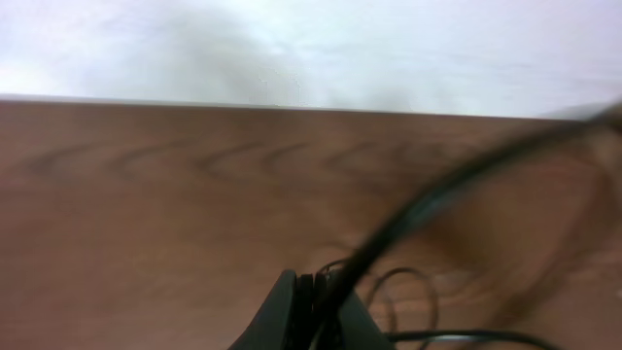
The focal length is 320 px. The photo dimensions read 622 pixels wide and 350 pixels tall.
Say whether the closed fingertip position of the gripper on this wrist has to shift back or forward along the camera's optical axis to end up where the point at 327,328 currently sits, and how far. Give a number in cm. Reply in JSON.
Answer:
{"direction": "back", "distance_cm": 2.0}

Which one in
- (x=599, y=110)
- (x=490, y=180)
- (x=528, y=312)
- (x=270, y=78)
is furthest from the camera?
(x=599, y=110)

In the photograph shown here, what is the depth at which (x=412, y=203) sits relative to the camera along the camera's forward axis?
0.543 meters

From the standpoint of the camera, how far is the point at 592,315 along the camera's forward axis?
0.560m

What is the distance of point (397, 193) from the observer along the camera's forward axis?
542 millimetres

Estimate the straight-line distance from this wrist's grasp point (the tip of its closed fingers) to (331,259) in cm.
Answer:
38.1

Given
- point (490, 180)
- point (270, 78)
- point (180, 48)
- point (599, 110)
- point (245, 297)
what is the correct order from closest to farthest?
point (180, 48) < point (245, 297) < point (270, 78) < point (490, 180) < point (599, 110)

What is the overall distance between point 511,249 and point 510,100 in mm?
298

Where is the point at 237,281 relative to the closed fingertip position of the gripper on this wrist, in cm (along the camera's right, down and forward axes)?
(-9.9, 10.6, 32.0)

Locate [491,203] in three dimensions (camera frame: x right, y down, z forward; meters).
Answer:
(0.337, 0.054, 0.594)

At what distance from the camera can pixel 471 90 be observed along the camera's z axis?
0.579 meters

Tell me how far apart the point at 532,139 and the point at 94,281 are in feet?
2.781

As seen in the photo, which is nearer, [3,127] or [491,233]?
[3,127]

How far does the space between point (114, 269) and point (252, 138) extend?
257 mm

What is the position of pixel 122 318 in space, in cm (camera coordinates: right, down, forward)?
(-22.2, 16.7, 36.4)

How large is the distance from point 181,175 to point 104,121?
5.32 inches

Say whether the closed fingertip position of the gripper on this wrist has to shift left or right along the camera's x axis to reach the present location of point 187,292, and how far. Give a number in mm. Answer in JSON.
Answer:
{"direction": "left", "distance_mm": 157}

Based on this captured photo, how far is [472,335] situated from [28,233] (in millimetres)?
618

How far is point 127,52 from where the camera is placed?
379mm

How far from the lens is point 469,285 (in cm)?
51.2

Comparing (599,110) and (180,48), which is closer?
(180,48)

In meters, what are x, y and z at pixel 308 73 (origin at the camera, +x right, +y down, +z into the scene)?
(-0.007, -0.150, 0.465)

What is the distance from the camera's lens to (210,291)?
0.402m

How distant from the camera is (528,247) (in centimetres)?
57.9

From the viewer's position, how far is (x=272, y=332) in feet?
0.196

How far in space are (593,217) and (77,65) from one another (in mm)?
953
